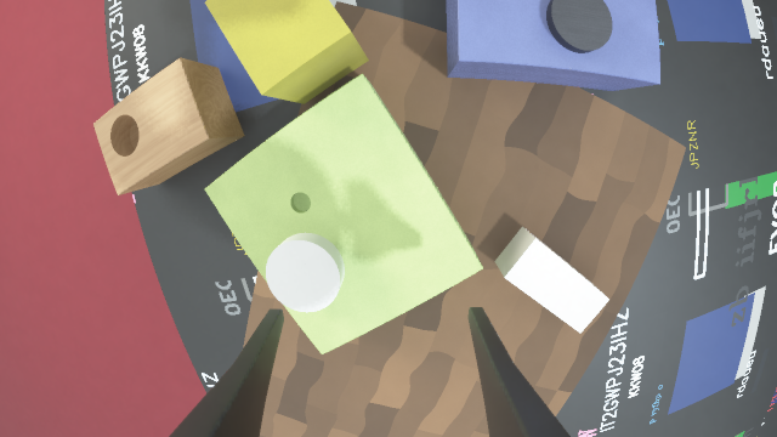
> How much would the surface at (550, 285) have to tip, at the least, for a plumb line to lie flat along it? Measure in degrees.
90
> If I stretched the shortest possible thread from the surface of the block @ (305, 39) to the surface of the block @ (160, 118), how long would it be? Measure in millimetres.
33
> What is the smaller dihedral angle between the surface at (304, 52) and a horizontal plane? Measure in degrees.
1
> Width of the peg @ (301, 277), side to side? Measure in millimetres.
38
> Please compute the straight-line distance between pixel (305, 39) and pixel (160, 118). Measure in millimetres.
94
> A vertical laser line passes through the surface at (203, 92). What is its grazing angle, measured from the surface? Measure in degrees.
0
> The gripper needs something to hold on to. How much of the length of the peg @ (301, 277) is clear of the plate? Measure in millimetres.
13
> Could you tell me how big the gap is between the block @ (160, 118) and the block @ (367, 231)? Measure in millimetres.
18
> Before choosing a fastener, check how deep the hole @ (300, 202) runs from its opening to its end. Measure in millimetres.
5
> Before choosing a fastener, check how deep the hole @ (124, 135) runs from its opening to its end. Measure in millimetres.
18
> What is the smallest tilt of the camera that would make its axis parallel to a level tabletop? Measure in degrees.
76
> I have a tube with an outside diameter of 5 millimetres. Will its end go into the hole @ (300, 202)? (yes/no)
yes
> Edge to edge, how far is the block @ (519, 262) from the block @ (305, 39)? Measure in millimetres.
130
